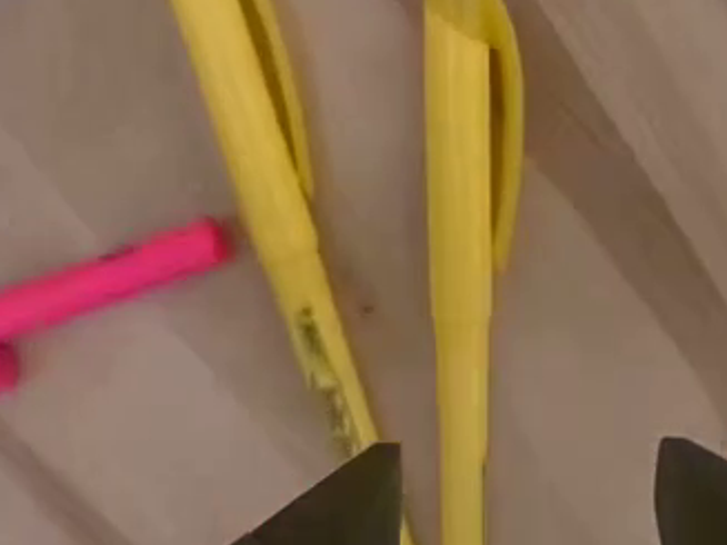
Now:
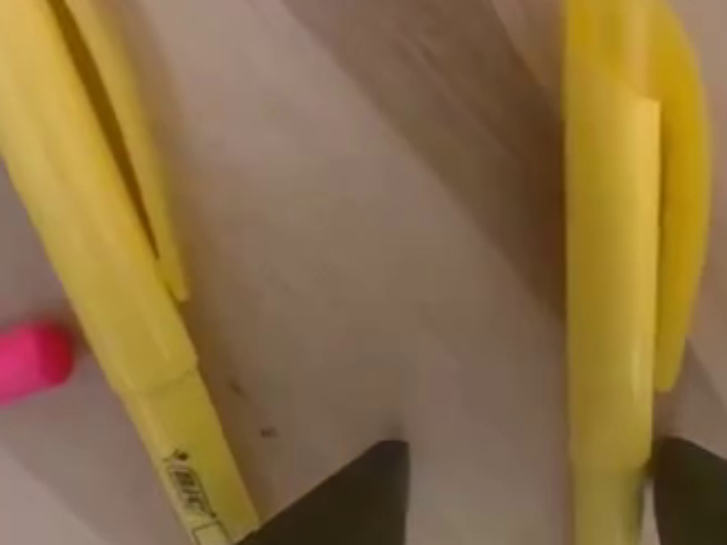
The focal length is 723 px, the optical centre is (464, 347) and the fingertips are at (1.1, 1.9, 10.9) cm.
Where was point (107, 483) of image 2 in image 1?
[249, 348]
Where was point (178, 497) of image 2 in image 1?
[303, 344]
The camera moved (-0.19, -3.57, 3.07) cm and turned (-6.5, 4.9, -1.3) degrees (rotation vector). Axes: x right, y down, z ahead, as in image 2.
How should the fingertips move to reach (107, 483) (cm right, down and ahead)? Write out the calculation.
Match in image 1: (249, 348)
Lens distortion: small
Without the rotation = (249, 348) rotated by (6.5, -4.9, 1.3) degrees = (179, 259)
Disparity in y = 259 - 483 = -224 px
Pixels from centre = 259 - 347 = -88 px
Depth = (focal length × move down - pixels from centre × move ahead) / disparity = (723 × (-3.57) - (-88) × 3.07) / (-224) = (-2581.11 - (-270.16)) / (-224) = -2310.95 / (-224) = 10.3 cm
Right of the camera = (x - centre x) × depth / focal length = (107 - 464) × 10.3 / 723 = -5.1 cm
Down from the camera = (y - centre y) × depth / focal length = (483 - 347) × 10.3 / 723 = 1.9 cm
From the fingertips = (right, down, depth) - fingertips = (-5.1, 1.9, 10.3) - (1.1, 1.9, 10.9) = (-6.2, 0.0, -0.6) cm
Would the fingertips close on that exact spot? no
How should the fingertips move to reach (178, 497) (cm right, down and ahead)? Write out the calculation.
Match in image 1: (303, 344)
Lens distortion: small
Without the rotation = (303, 344) rotated by (6.5, -4.9, 1.3) degrees = (236, 256)
Disparity in y = 256 - 497 = -241 px
Pixels from centre = 256 - 347 = -91 px
Depth = (focal length × move down - pixels from centre × move ahead) / disparity = (723 × (-3.57) - (-91) × 3.07) / (-241) = (-2581.11 - (-279.37)) / (-241) = -2301.74 / (-241) = 9.6 cm
Right of the camera = (x - centre x) × depth / focal length = (178 - 464) × 9.6 / 723 = -3.8 cm
Down from the camera = (y - centre y) × depth / focal length = (497 - 347) × 9.6 / 723 = 2.0 cm
From the fingertips = (right, down, depth) - fingertips = (-3.8, 2.0, 9.6) - (1.1, 1.9, 10.9) = (-4.9, 0.1, -1.3) cm
Would the fingertips close on that exact spot? maybe
